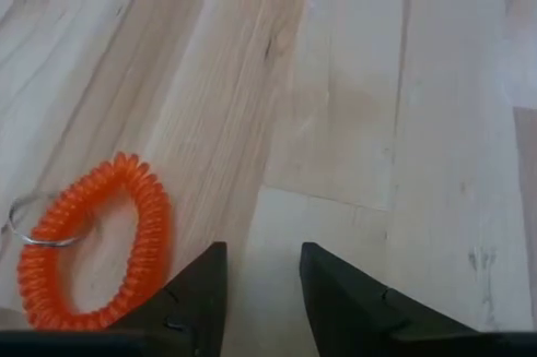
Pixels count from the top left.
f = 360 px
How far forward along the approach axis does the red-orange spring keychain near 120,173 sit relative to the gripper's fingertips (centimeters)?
0.9cm more.
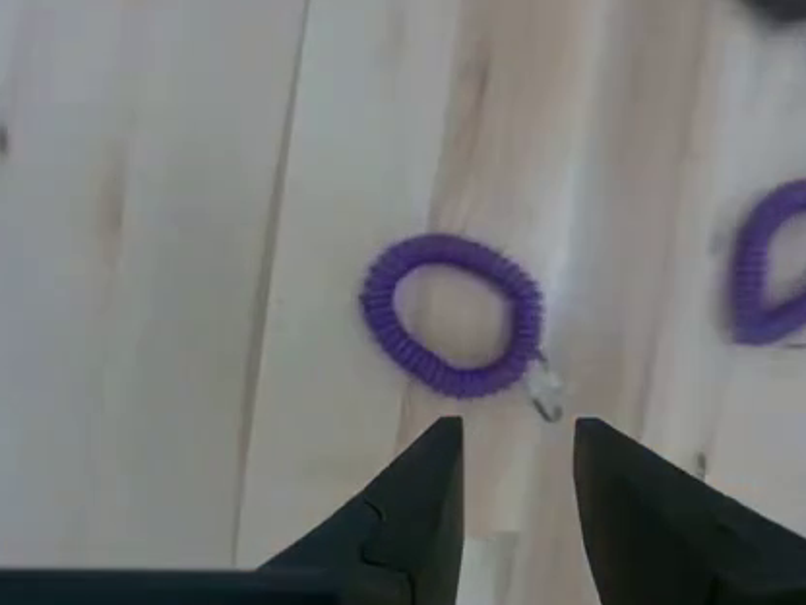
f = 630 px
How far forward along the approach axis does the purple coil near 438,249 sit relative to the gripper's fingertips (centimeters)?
9.0cm more.
